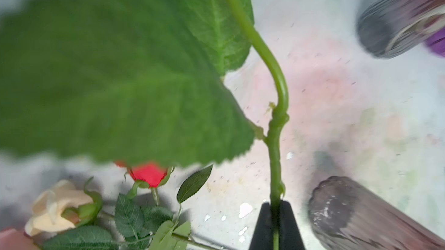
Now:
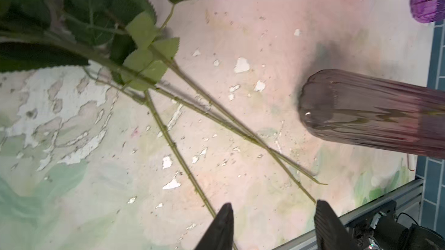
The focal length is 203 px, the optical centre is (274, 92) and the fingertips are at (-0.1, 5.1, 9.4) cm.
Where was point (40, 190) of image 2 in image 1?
out of view
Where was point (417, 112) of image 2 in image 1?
out of view
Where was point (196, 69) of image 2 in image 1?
[209, 230]
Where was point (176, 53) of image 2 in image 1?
[191, 228]
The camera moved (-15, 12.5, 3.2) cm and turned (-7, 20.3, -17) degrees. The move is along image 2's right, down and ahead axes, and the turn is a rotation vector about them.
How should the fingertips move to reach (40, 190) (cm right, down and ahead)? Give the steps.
Same point in image 1: out of view, so can't triangulate
Depth by eye ≈ 15.8 cm
Right of the camera ≈ -18.2 cm
Down from the camera ≈ 7.0 cm
From the fingertips = (right, down, depth) − fingertips = (-18.2, 7.0, 15.8) − (-0.1, 5.1, 9.4) = (-18.1, 1.9, 6.4) cm
Between the fingers? no
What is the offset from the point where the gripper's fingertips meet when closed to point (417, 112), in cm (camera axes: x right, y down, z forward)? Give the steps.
Same point in image 1: out of view, so can't triangulate
Depth by eye ≈ 19.3 cm
Right of the camera ≈ 13.7 cm
Down from the camera ≈ 1.7 cm
From the fingertips = (right, down, depth) − fingertips = (13.7, 1.7, 19.3) − (-0.1, 5.1, 9.4) = (13.8, -3.4, 9.9) cm
Between the fingers? no
